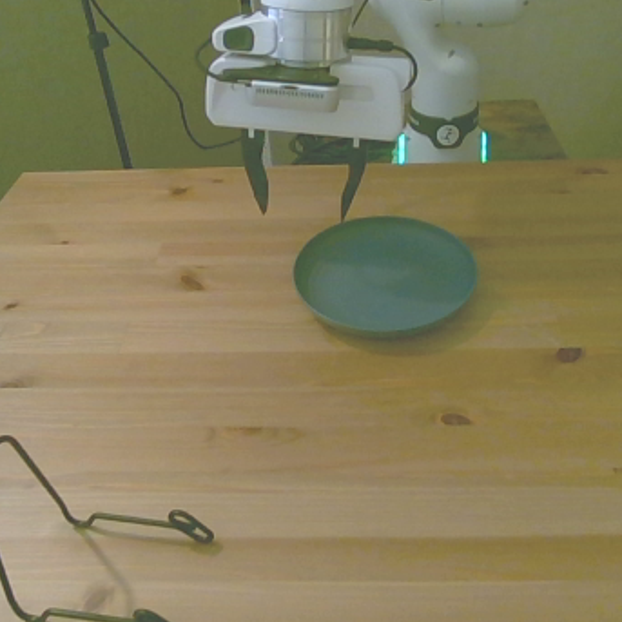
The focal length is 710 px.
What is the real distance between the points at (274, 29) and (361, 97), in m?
0.105
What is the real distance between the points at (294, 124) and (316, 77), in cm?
5.8
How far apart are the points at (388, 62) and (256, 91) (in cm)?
13.3
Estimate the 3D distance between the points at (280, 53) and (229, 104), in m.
0.088
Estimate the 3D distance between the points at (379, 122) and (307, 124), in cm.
7.3
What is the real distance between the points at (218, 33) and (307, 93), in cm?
10.1
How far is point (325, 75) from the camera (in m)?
0.680
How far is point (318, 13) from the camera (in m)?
0.637
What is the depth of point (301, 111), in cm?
70.2
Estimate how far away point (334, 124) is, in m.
0.702
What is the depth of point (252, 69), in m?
0.688
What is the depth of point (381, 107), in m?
0.686
